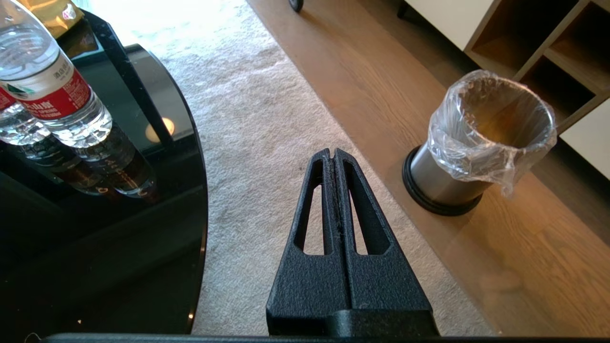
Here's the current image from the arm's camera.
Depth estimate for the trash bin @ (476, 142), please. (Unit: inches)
About 23.2 inches from the camera.
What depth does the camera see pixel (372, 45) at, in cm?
117.0 centimetres from the camera.
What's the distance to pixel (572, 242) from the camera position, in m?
Pixel (572, 242) sits about 0.827 metres away.
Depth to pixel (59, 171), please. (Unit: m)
Roughly 0.367 metres.
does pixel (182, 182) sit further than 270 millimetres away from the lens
yes
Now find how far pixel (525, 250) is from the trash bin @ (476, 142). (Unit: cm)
They're about 42.2 centimetres apart.
